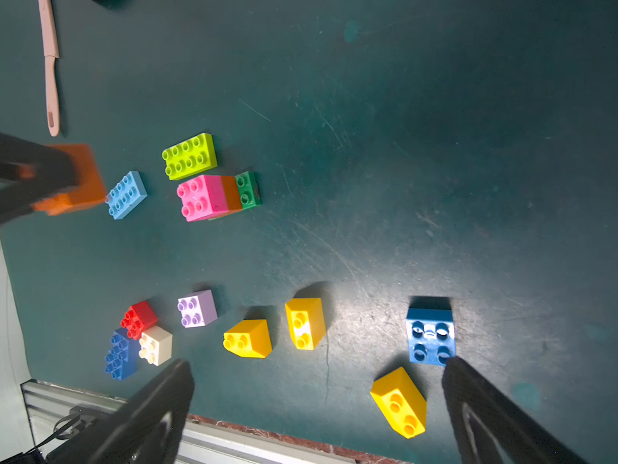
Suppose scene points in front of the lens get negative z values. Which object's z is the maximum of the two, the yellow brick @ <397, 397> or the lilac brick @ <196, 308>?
The yellow brick.
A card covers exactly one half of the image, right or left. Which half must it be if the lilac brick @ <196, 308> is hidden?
Left.
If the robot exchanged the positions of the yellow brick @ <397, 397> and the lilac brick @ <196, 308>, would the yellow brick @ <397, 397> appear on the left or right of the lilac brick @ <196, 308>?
Left.
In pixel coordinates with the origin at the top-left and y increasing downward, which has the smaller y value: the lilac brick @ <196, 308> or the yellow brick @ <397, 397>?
The lilac brick.
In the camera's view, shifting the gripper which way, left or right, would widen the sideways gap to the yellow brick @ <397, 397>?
Left.
